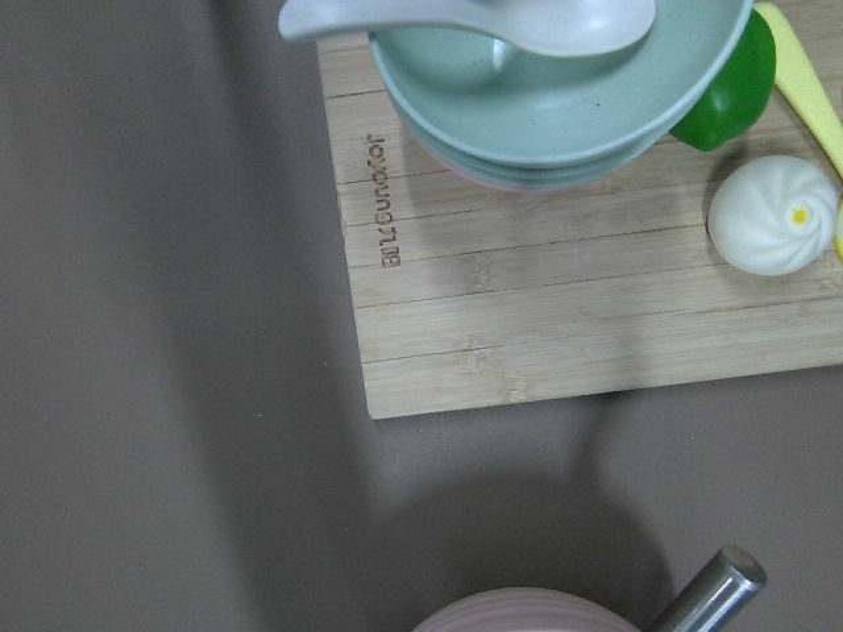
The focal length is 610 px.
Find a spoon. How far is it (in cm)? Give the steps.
Pixel: (545, 26)
Endpoints: (279, 28), (650, 28)
Size in the image = 650 - 279 = 371 px
Actual size ≈ 14.5 cm
Depth = focal length * actual size / size in the image = 610 * 14.5 / 371 = 23.8 cm
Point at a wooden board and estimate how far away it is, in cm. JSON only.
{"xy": [589, 289], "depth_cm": 32.9}
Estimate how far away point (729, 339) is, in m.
0.33
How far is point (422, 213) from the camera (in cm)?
32.6
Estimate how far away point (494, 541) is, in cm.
36.5
